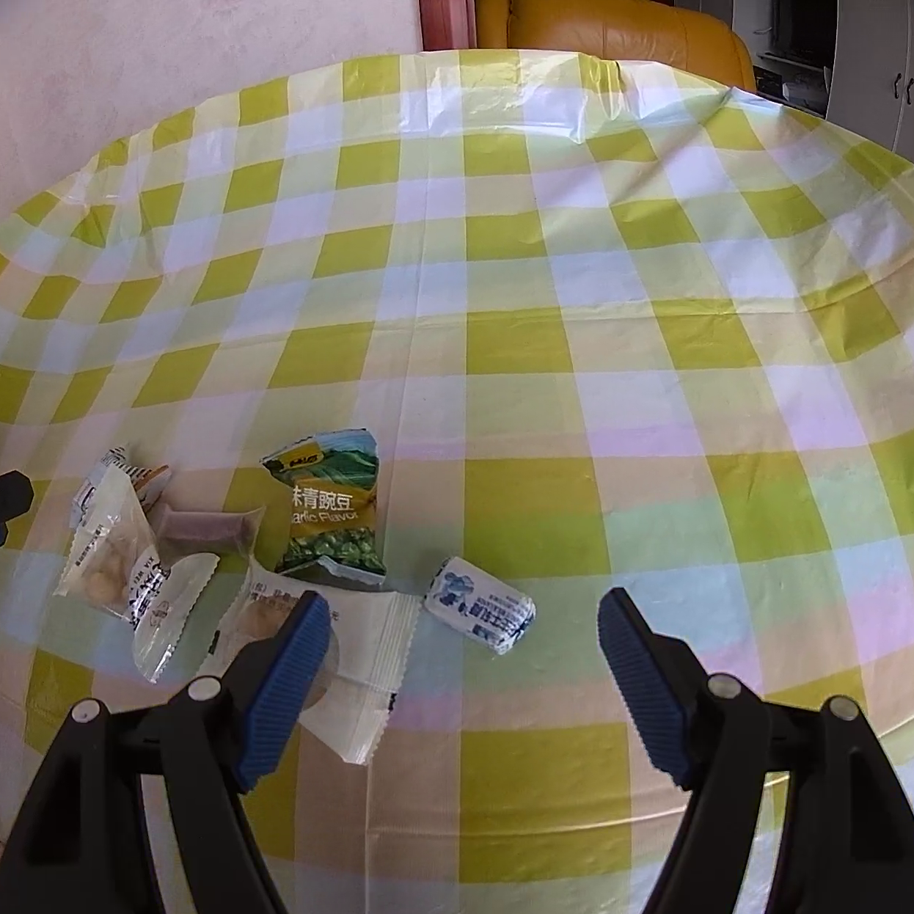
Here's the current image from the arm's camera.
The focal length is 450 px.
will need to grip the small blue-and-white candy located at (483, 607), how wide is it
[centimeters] 2.2
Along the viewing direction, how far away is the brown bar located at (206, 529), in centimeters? 17.1
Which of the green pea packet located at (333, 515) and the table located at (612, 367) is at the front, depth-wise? green pea packet
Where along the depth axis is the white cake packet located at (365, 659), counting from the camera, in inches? 5.6
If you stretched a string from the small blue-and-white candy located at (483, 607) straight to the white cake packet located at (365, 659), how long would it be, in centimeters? 4.4
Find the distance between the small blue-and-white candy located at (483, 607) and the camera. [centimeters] 14.5
